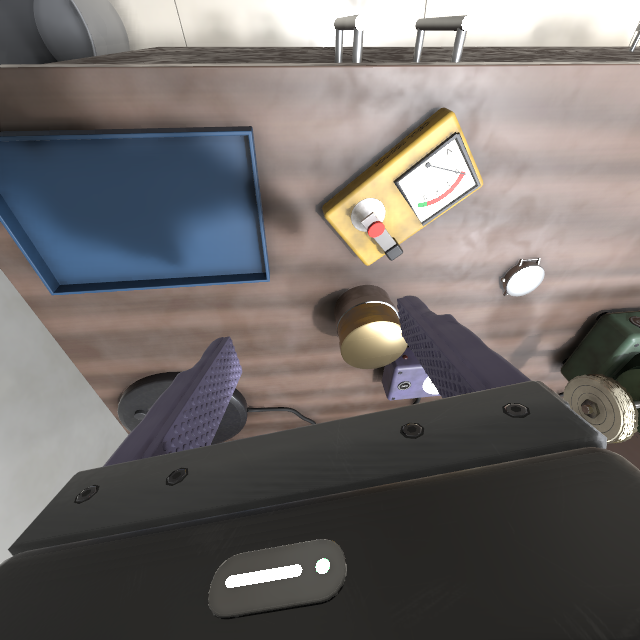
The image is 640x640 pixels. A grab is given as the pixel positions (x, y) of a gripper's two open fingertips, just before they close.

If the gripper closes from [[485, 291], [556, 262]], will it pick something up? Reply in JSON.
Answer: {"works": true}

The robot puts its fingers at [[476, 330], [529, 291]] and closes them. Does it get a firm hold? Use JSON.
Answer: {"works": false, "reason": "slips"}

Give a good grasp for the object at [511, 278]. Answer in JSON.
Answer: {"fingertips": [[491, 298], [551, 252]]}

